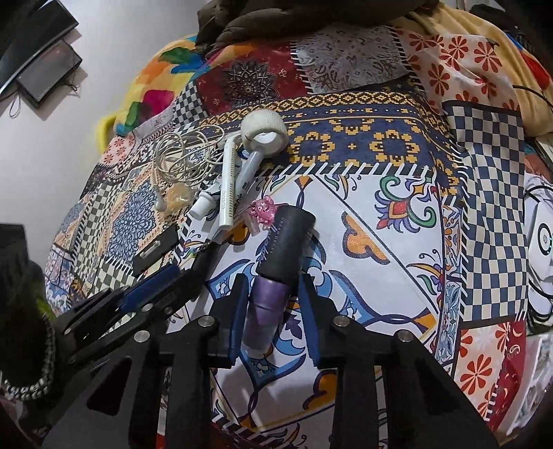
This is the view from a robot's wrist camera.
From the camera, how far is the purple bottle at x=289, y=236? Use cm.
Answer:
11.9 cm
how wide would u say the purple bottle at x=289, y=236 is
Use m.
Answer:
0.022 m
